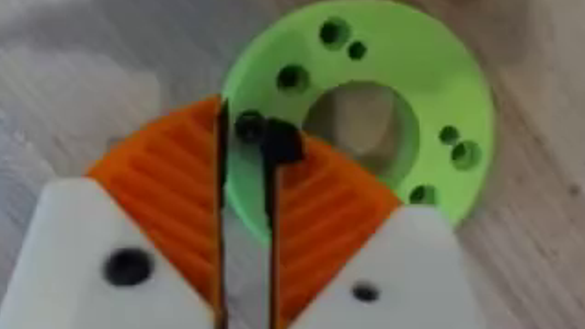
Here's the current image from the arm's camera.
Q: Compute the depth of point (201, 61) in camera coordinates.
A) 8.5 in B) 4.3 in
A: A) 8.5 in
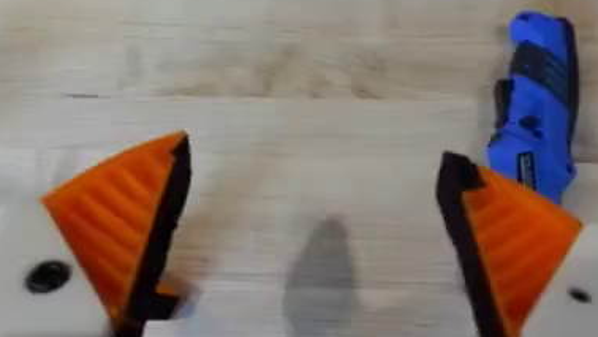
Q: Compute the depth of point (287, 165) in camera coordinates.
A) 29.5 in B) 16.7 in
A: B) 16.7 in
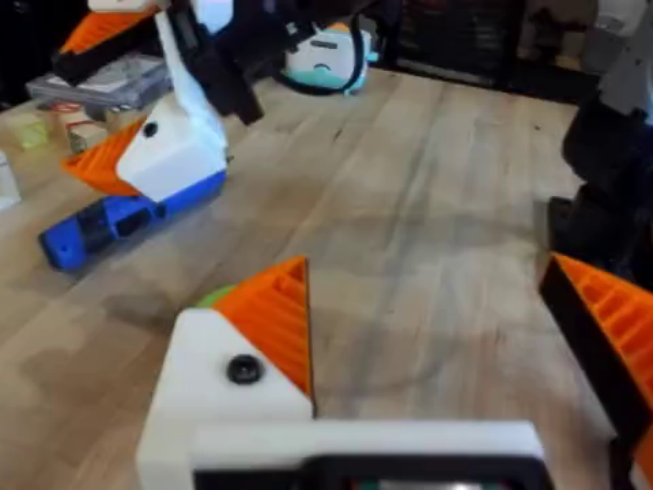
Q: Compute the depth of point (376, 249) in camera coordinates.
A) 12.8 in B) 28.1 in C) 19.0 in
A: C) 19.0 in
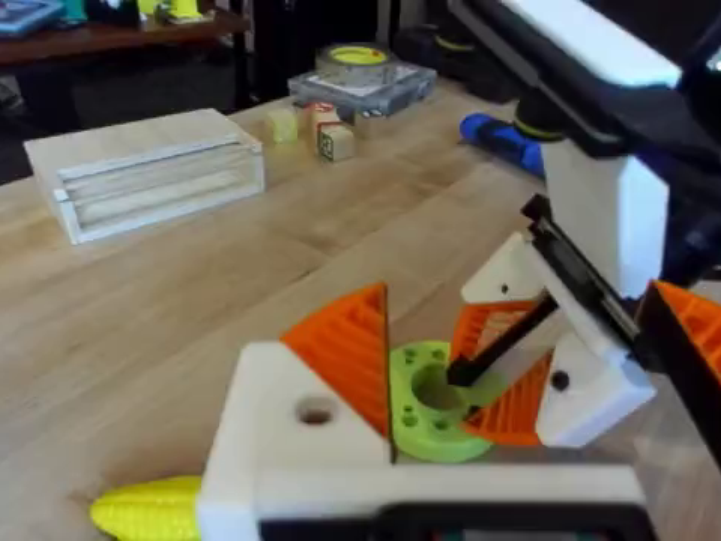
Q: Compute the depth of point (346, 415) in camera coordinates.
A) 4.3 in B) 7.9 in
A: A) 4.3 in
